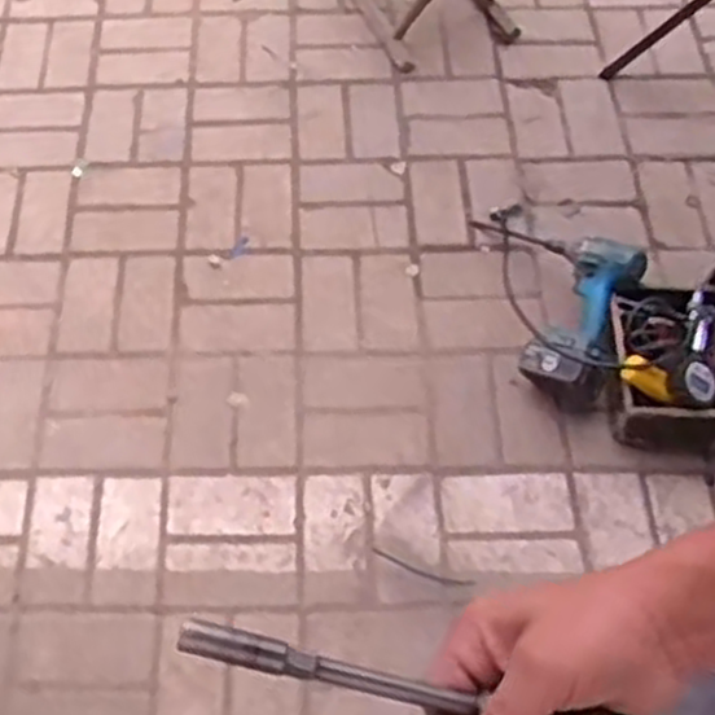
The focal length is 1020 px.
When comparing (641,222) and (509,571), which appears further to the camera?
(641,222)

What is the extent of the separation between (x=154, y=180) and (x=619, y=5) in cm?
95.5

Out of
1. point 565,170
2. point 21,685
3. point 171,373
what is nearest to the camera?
point 21,685

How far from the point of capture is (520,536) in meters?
1.46

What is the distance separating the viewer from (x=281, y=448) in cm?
151.7

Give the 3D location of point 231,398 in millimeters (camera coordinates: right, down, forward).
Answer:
(-194, 61, 1559)

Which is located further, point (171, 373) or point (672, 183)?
point (672, 183)

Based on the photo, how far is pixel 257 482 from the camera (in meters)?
1.49

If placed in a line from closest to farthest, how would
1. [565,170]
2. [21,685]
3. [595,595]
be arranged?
[595,595]
[21,685]
[565,170]

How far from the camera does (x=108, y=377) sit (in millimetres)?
1567

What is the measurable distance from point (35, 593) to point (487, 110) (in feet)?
3.57

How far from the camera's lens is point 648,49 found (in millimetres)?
1876

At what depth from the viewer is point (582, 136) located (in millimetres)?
1780

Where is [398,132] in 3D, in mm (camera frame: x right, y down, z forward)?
(72, -400, 1791)

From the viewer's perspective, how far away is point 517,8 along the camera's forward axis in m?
1.91

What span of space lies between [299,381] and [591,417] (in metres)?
0.43

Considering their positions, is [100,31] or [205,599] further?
[100,31]

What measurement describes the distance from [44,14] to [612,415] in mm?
1299

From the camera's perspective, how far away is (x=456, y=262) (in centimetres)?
167.6

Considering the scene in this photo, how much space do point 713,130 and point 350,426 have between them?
84.9 centimetres

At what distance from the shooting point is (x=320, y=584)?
1430mm

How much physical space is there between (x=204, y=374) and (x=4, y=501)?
0.35m

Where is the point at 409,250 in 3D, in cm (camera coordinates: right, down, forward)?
(8.6, -17.9, 169.8)
